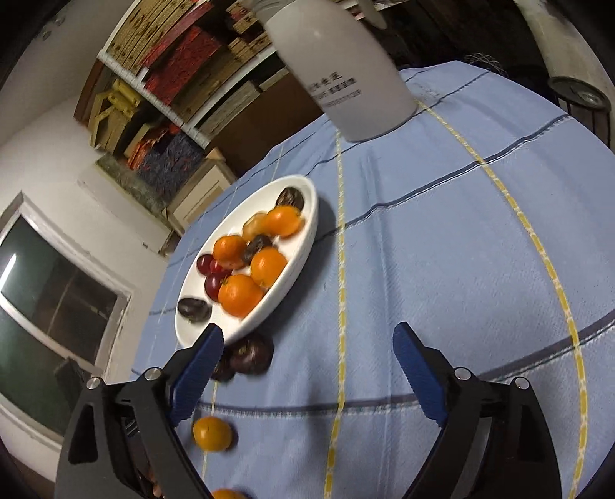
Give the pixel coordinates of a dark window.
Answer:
[50, 291]

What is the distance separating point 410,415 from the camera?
0.342 ft

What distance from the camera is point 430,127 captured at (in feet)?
0.757

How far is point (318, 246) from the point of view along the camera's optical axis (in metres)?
0.242

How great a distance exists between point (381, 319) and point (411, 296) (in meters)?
0.026

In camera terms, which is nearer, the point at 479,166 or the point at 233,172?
the point at 479,166

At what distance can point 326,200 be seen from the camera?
0.281 meters

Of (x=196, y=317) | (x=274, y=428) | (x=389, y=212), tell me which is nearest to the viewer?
(x=274, y=428)

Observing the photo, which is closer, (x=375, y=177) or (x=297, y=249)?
(x=297, y=249)

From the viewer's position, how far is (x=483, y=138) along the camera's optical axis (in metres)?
0.163

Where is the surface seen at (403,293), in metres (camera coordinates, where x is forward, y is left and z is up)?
(0.153, -0.065, -0.022)

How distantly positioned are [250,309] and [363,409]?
0.133 metres

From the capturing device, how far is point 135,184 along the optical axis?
1.283 m

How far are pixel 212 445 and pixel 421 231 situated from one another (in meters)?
0.251

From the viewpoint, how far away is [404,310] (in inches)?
5.74

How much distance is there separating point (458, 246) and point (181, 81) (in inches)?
48.96

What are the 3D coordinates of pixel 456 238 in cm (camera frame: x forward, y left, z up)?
(14.5, -10.5, 1.7)

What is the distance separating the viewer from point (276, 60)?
0.824 metres
